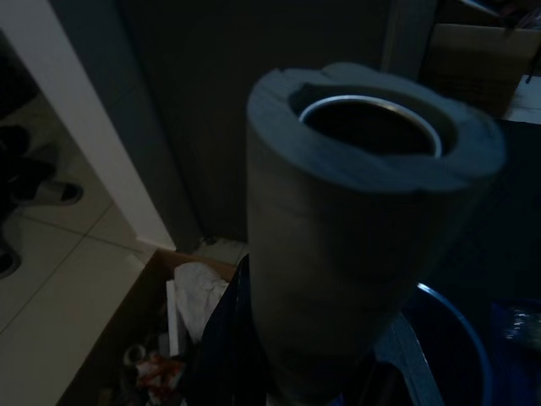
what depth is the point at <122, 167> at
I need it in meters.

0.543 meters

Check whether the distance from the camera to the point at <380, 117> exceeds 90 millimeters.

no

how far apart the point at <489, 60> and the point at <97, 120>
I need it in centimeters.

84.7 centimeters

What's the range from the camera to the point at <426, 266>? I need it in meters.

0.055 meters

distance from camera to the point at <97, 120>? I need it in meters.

0.473 meters

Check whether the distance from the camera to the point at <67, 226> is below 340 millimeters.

no

